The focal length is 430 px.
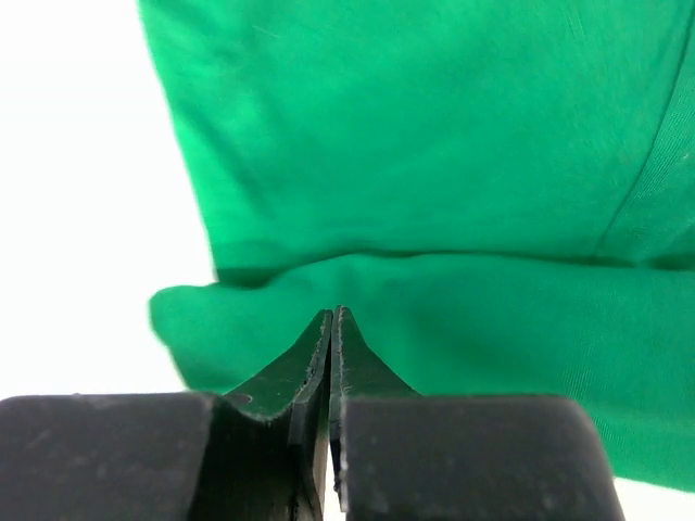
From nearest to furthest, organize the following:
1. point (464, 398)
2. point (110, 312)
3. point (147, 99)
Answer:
1. point (464, 398)
2. point (147, 99)
3. point (110, 312)

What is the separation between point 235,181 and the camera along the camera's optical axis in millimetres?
212

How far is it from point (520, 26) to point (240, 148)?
0.418 feet

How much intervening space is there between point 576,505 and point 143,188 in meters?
0.270

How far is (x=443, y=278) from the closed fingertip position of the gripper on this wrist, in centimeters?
4.6

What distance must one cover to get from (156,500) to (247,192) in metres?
0.191

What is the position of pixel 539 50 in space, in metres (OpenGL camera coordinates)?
(0.060, 0.068, -0.135)

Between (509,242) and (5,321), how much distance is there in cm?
48.1

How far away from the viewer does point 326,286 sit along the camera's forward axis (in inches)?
7.39

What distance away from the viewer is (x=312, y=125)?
0.182m

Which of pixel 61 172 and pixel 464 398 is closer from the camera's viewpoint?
pixel 464 398

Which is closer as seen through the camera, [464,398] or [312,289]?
[464,398]

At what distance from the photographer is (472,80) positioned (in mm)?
148

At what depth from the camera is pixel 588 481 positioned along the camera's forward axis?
0.098 ft

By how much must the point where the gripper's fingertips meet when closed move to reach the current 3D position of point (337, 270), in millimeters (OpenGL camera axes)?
(0, 16, -37)

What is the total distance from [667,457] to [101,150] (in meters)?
0.315

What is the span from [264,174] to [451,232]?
0.091 m

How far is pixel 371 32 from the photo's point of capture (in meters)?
0.157

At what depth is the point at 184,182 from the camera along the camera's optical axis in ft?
0.775

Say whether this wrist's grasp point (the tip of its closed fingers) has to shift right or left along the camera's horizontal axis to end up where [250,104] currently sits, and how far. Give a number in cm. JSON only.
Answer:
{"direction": "left", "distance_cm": 4.0}

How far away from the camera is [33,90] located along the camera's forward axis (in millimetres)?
265

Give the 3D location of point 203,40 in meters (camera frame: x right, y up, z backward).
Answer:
(-0.066, 0.101, -0.192)

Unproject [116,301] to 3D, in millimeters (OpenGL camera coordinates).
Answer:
(-171, -28, -313)

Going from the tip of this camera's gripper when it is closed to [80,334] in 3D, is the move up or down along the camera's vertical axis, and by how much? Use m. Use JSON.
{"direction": "down", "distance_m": 0.041}

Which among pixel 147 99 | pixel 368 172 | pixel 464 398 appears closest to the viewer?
pixel 464 398

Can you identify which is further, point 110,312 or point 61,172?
point 110,312

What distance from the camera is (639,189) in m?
0.134
